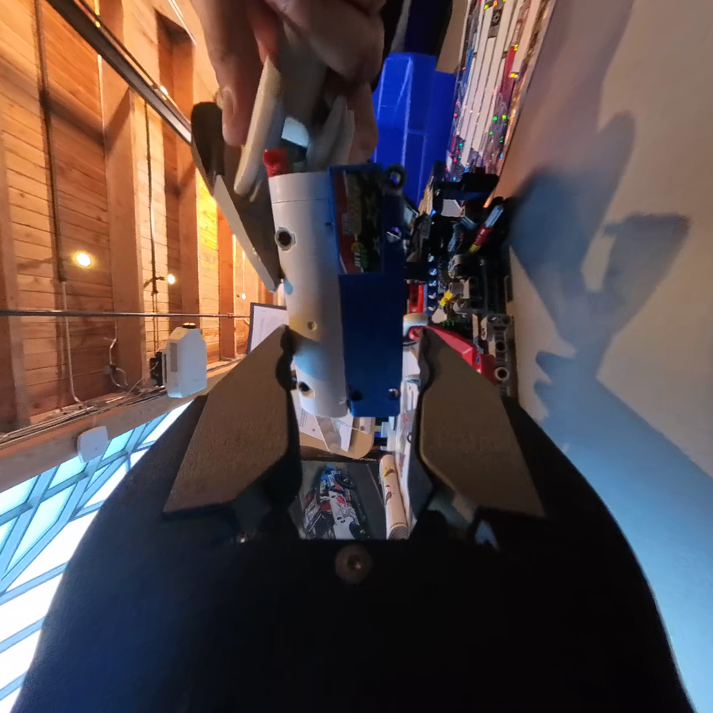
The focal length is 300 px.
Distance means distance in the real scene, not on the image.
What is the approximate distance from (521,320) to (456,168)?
21.9 cm

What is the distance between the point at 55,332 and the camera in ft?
8.788

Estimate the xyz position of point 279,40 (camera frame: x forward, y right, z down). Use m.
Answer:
(0.127, -0.033, -0.134)

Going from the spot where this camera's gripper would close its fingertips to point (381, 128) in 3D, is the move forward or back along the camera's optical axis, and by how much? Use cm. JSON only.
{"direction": "forward", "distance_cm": 39.4}

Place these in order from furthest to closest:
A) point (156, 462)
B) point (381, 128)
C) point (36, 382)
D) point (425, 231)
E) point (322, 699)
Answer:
point (36, 382) > point (381, 128) > point (425, 231) > point (156, 462) > point (322, 699)

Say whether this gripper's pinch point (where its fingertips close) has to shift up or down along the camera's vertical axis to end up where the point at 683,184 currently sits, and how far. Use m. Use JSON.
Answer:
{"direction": "up", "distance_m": 0.034}

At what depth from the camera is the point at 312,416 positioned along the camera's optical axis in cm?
70.7

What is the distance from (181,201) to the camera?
437.2cm

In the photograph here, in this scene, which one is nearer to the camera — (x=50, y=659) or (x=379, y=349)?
(x=50, y=659)

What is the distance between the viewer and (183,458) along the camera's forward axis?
7.2 cm

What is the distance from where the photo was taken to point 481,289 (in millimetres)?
196

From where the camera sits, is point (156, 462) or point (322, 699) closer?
point (322, 699)

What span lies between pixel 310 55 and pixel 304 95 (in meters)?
0.014

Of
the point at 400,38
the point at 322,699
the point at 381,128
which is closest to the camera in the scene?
the point at 322,699

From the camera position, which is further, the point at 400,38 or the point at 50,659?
the point at 400,38

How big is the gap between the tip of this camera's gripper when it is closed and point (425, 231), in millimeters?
90

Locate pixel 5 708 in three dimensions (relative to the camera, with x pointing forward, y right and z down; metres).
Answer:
(3.765, -4.415, 4.429)

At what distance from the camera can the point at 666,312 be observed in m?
0.088

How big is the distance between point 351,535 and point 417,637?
83.0 centimetres

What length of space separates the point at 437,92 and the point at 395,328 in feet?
1.153

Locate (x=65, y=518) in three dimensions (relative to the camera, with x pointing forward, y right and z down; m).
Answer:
(4.595, -4.463, 2.496)

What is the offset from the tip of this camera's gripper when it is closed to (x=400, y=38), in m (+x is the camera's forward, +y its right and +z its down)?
(0.237, 0.058, -0.399)

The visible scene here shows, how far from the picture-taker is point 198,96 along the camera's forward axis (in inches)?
189.06

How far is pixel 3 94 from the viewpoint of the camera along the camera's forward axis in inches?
87.65

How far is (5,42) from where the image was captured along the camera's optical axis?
2.223 m

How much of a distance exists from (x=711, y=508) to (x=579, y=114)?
0.500 feet

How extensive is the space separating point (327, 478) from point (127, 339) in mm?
3611
